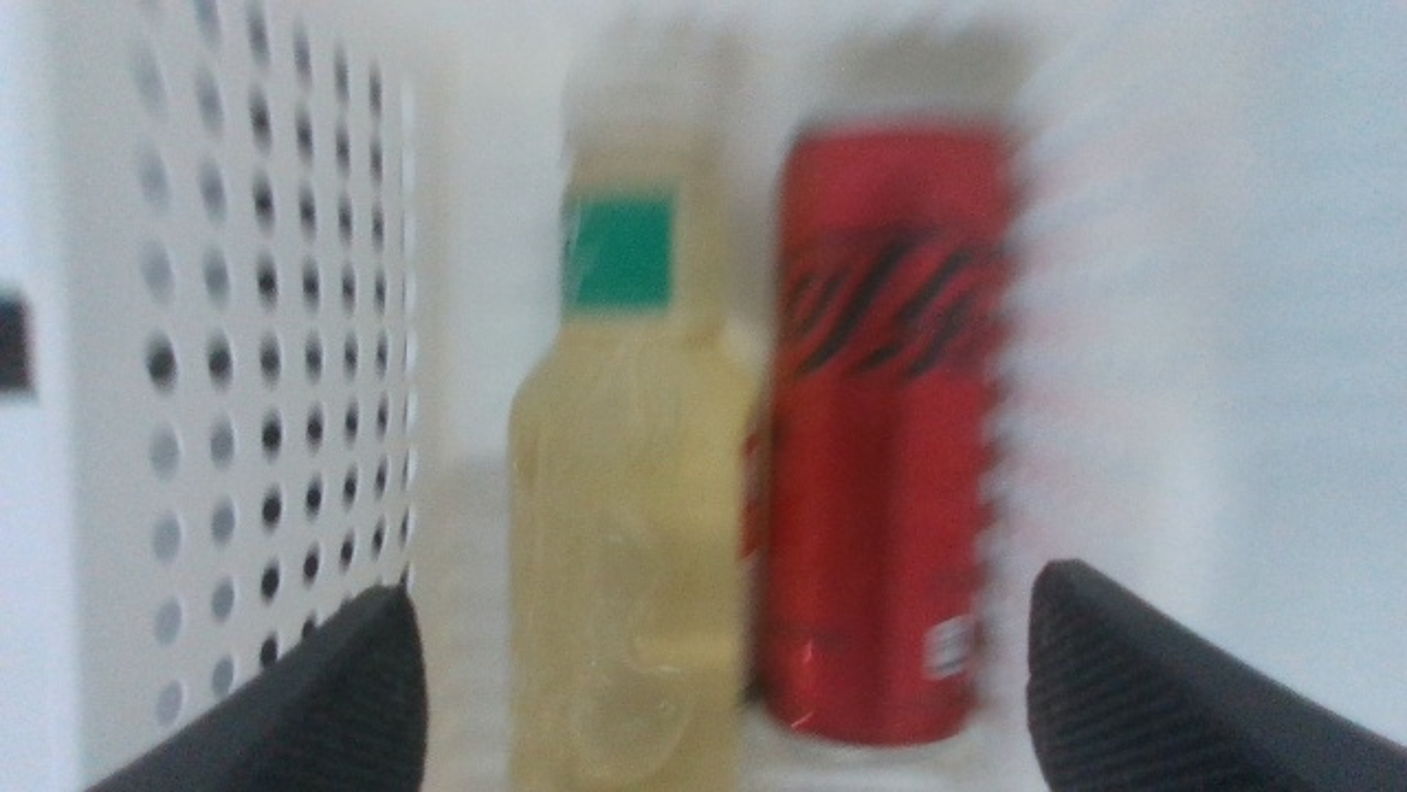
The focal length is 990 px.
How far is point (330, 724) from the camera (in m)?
0.093
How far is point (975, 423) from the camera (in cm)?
22.5
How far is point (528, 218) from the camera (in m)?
0.276
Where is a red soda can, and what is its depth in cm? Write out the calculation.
Location: (880, 443)
Edge pixels: (773, 424), (992, 440)
Size in the image = √((992 - 773)² + (440 - 424)²) = 220 px
Actual size ≈ 5.0 cm
Distance = focal length × actual size / size in the image = 990 × 5.0 / 220 = 22.5 cm
